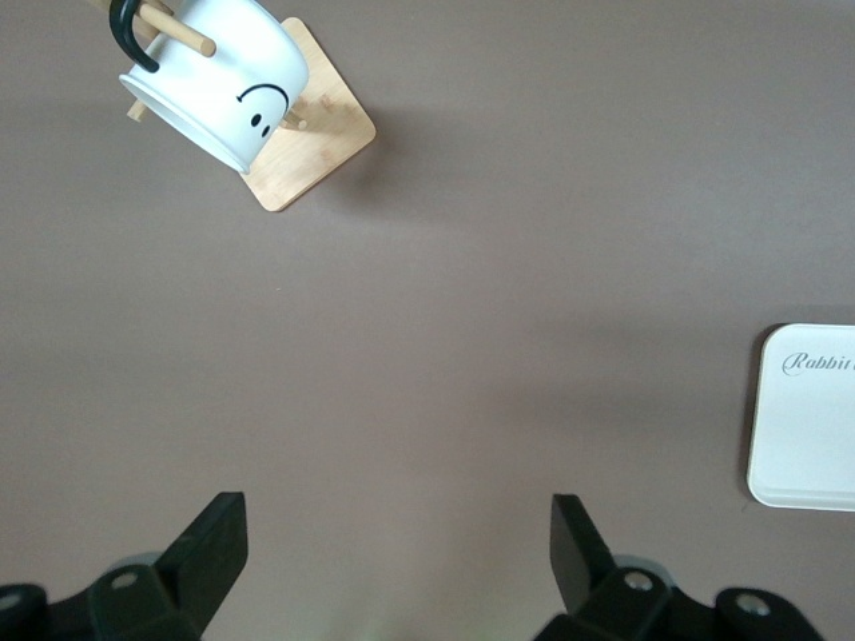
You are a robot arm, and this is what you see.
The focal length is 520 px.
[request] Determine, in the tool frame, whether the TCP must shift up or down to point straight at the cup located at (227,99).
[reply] up
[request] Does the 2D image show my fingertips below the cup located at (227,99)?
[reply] yes
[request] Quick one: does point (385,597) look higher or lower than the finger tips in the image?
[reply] lower
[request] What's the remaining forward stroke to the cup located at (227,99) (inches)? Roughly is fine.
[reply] 7 in
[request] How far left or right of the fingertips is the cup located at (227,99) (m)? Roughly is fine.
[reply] 0.12 m to the left
